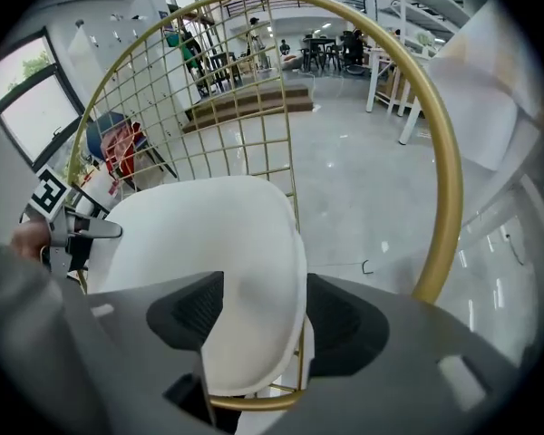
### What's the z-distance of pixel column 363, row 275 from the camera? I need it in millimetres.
492 millimetres.

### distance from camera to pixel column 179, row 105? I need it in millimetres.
1341 millimetres.

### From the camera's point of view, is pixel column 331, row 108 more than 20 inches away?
Yes.

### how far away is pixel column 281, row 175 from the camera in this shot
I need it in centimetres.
83.5 centimetres.

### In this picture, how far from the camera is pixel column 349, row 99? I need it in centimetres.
142.9 centimetres.

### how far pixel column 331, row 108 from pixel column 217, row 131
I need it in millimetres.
1381 millimetres.

